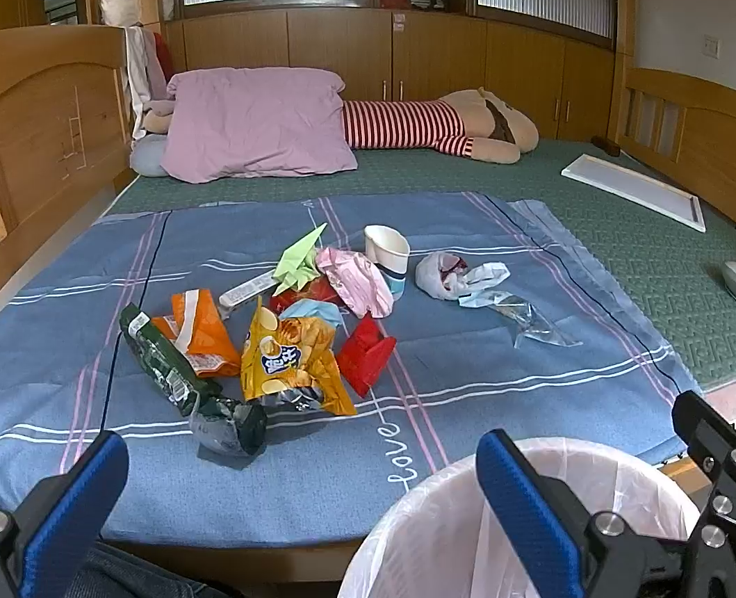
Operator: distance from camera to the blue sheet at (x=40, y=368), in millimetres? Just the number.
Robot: 416
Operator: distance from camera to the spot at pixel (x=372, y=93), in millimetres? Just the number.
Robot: 1511
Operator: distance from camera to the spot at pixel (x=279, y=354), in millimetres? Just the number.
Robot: 404
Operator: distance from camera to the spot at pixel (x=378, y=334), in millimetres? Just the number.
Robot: 468
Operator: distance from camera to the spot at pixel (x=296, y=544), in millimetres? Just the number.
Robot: 306
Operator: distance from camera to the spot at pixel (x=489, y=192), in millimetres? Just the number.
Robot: 997
